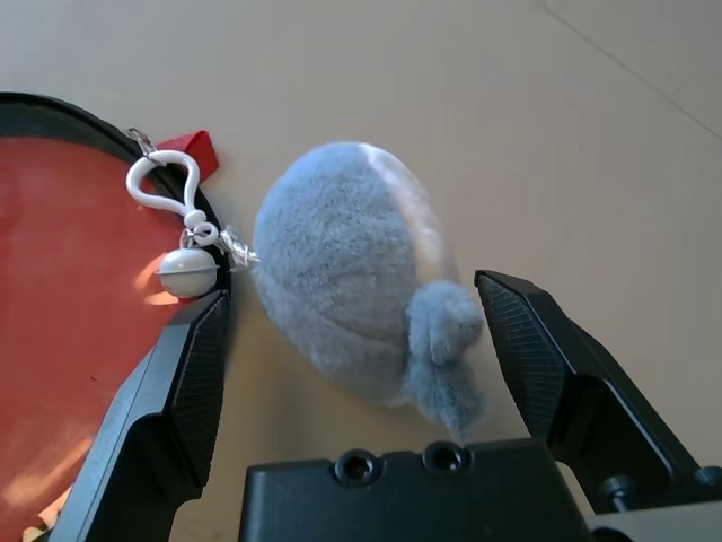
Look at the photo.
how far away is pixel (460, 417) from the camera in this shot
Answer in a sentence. Pixel (460, 417) has a depth from the camera of 121mm.
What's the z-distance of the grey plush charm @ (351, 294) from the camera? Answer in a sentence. From the viewpoint of this photo, the grey plush charm @ (351, 294) is 130mm away.
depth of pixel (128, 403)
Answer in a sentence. Pixel (128, 403) has a depth from the camera of 82mm.
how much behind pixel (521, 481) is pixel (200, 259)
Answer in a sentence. The front-to-back separation from pixel (521, 481) back to pixel (200, 259) is 106mm.
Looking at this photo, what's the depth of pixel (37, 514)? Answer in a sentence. The camera is separated from pixel (37, 514) by 148mm.
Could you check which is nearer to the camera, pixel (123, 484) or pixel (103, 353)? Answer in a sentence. Checking pixel (123, 484) against pixel (103, 353), the one with less depth is pixel (123, 484).
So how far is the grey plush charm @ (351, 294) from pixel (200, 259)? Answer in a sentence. The distance from the grey plush charm @ (351, 294) to pixel (200, 259) is 69mm.
